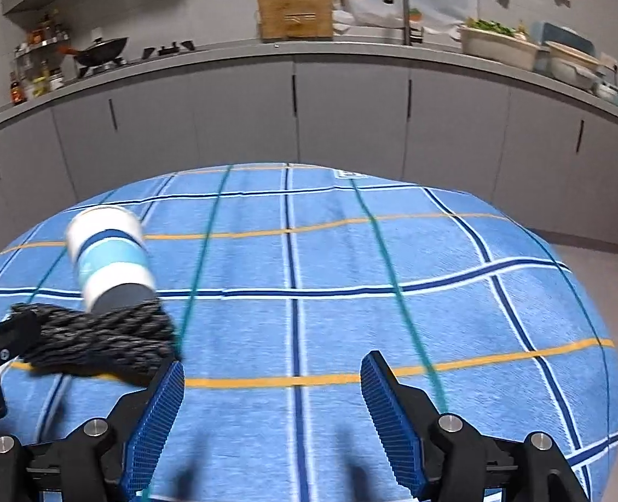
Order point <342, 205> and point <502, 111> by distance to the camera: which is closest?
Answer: point <342, 205>
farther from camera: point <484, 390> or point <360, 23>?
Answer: point <360, 23>
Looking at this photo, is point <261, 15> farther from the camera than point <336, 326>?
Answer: Yes.
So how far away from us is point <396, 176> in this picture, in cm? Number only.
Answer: 132.9
